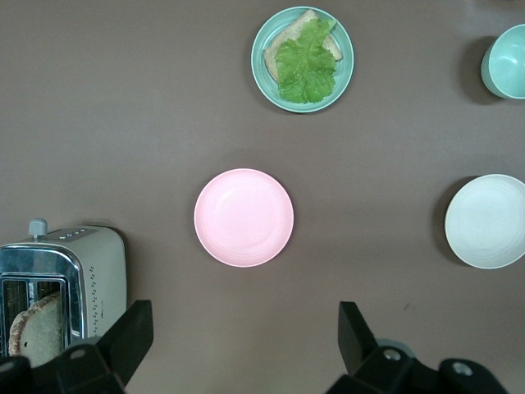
Which way should the gripper drift, right or left, to steer clear of the beige plate near <486, 221>? -> Left.
Tapping the beige plate near <486, 221> on its left edge sends it which way, toward the centre or away from the centre of the image? -> Away from the centre.
